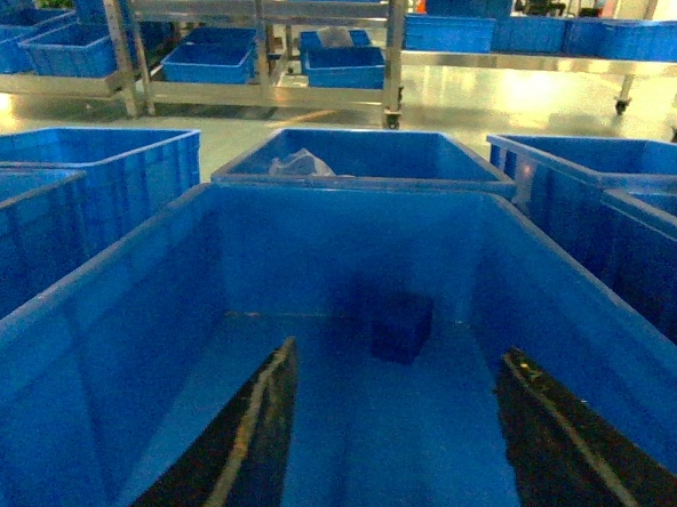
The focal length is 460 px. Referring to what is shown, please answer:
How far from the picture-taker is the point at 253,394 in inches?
3.15

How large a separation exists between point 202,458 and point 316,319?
0.465 meters

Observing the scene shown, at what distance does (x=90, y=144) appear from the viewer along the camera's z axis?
0.968m

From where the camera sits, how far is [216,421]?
0.078m

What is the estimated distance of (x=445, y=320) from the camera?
1.703ft

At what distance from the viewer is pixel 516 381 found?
8.6cm

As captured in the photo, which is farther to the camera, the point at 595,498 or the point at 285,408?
the point at 285,408

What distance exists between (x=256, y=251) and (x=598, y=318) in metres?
0.359

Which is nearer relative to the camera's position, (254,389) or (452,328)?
(254,389)

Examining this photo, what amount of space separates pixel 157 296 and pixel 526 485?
332 mm

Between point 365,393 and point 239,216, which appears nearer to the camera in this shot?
point 365,393

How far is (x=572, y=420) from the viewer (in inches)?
2.84

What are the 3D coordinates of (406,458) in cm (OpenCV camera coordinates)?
(5.1, 15.6, 34.4)

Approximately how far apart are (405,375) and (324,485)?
14.4 centimetres

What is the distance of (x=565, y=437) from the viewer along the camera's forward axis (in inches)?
2.77

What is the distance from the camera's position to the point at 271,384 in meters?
0.085

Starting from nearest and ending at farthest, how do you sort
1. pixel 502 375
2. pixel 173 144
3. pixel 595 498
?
pixel 595 498 → pixel 502 375 → pixel 173 144

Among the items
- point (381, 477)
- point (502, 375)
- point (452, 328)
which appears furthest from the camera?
point (452, 328)

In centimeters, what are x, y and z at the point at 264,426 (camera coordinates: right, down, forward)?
(-1.3, 3.0, 7.9)

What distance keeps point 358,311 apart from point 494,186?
0.677 feet

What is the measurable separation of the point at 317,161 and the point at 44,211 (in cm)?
38.6

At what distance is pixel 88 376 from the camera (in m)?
0.273

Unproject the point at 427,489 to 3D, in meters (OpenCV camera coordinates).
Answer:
(0.062, 0.166, 0.317)
